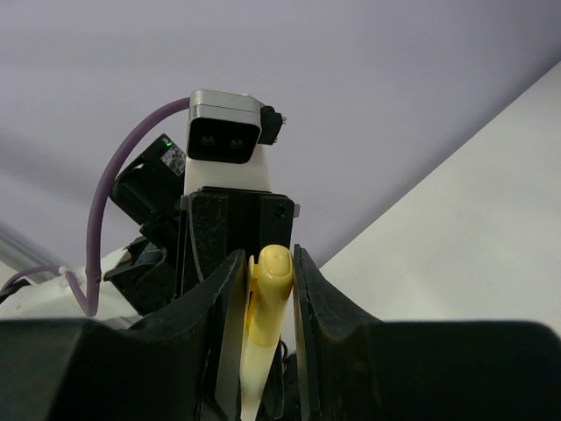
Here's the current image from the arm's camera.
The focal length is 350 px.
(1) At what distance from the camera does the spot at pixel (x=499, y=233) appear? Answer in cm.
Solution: 42 centimeters
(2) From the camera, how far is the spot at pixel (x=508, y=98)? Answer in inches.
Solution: 24 inches
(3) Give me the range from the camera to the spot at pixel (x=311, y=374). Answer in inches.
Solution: 3 inches
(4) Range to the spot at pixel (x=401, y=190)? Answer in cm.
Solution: 66 centimeters
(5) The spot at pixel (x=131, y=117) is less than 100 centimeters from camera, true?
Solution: yes
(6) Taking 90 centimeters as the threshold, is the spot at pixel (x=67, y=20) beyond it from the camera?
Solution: no
